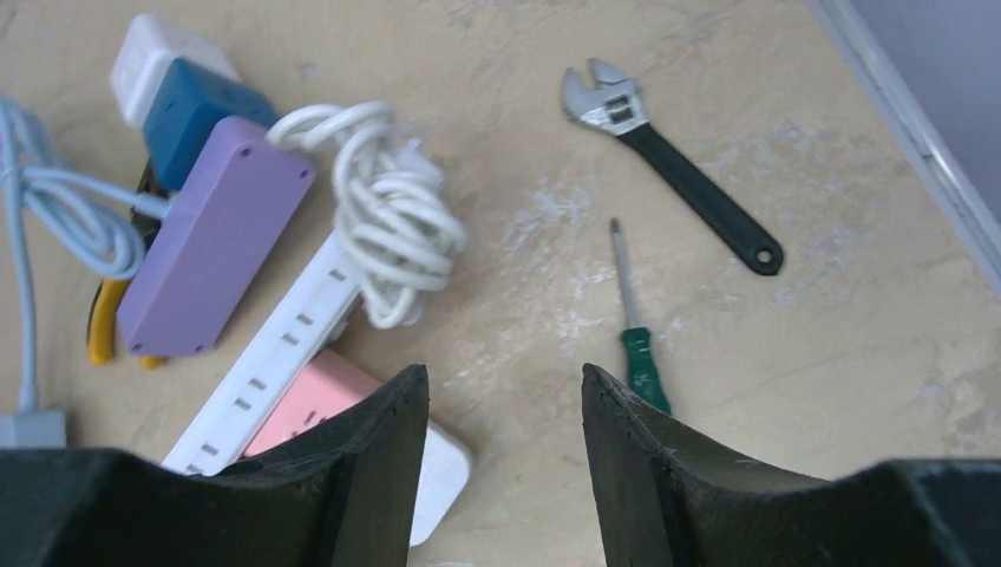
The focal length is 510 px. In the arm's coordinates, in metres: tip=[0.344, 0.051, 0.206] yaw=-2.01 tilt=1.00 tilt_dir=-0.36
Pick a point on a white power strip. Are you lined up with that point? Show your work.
White power strip: pixel (311, 312)
Where the gripper would land if lowered straight down: (542, 383)
Error right in the image ≈ -0.117 m
Error up in the image ≈ 0.037 m
Image right, in the arm's axes = (cos(yaw), sin(yaw)) = (cos(-2.01), sin(-2.01)) = (-0.425, -0.905)
Image up, in the arm's axes = (-sin(yaw), cos(yaw)) = (0.905, -0.425)
Move = error right × image right + error up × image up = -0.117 × (-0.425, -0.905) + 0.037 × (0.905, -0.425) = (0.083, 0.090) m
New position = tip + move = (0.344, 0.051) + (0.083, 0.090) = (0.427, 0.141) m
Distance to move = √(0.083² + 0.090²) = 0.122 m
Lined up (within 0.02 m)? 0.122 ≥ 0.02, so no
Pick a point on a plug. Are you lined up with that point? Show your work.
Plug: pixel (32, 430)
Where the gripper would land if lowered straight down: (542, 383)
Error right in the image ≈ -0.324 m
Error up in the image ≈ -0.031 m
Image right, in the arm's axes = (cos(yaw), sin(yaw)) = (cos(-2.01), sin(-2.01)) = (-0.425, -0.905)
Image up, in the arm's axes = (-sin(yaw), cos(yaw)) = (0.905, -0.425)
Move = error right × image right + error up × image up = -0.324 × (-0.425, -0.905) + (-0.031) × (0.905, -0.425) = (0.110, 0.306) m
New position = tip + move = (0.344, 0.051) + (0.110, 0.306) = (0.454, 0.357) m
Distance to move = √(0.110² + 0.306²) = 0.325 m
Lined up (within 0.02 m)? 0.325 ≥ 0.02, so no
